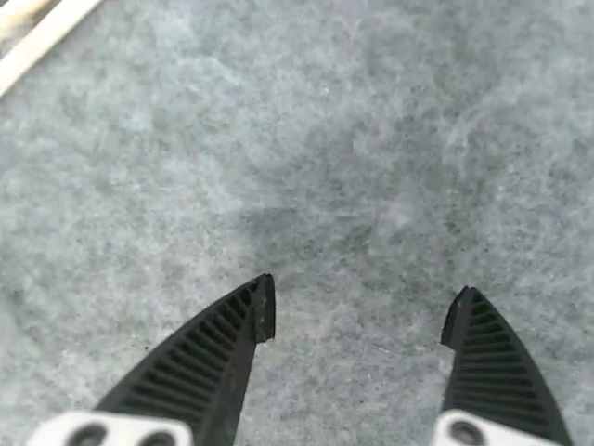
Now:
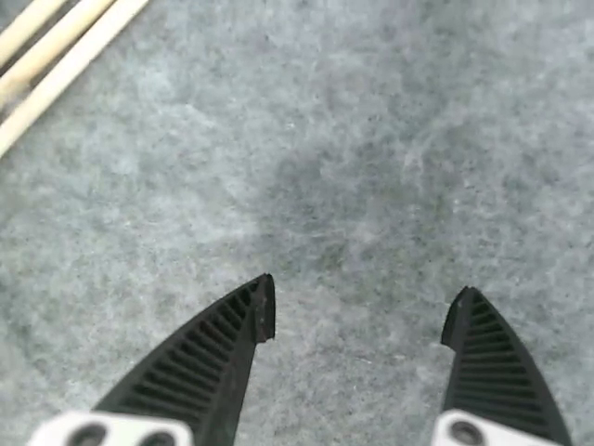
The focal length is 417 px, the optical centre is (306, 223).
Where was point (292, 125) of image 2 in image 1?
[327, 90]
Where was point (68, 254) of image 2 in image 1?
[68, 215]
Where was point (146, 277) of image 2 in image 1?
[153, 246]
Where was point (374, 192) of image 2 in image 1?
[410, 172]
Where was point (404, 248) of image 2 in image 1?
[435, 234]
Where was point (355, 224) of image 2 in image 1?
[387, 204]
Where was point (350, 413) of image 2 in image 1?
[362, 401]
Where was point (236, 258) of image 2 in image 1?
[253, 233]
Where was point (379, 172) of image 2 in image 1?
[417, 149]
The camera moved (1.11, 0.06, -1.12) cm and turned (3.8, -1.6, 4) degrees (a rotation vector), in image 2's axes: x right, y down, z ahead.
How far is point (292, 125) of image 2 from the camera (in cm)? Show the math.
Same point in image 1: (327, 90)
Lens distortion: small
With the camera's turn undone = (327, 90) rotated by (-3.8, 1.6, -4) degrees = (330, 118)
Disparity in x = 330 - 292 = 38 px
Pixels from centre = 330 - 306 = 24 px
Depth = (focal length * move right - pixels from centre * move ahead) / disparity = (417 * 1.11 - 24 * (-1.12)) / 38 = (462.87 - (-26.88)) / 38 = 489.75 / 38 = 12.9 cm
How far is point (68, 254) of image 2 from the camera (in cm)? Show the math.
Same point in image 1: (68, 215)
Lens distortion: small
With the camera's turn undone = (68, 215) rotated by (-3.8, 1.6, -4) degrees = (84, 259)
Disparity in x = 84 - 68 = 16 px
Pixels from centre = 84 - 306 = -222 px
Depth = (focal length * move right - pixels from centre * move ahead) / disparity = (417 * 1.11 - (-222) * (-1.12)) / 16 = (462.87 - 248.64) / 16 = 214.23 / 16 = 13.4 cm
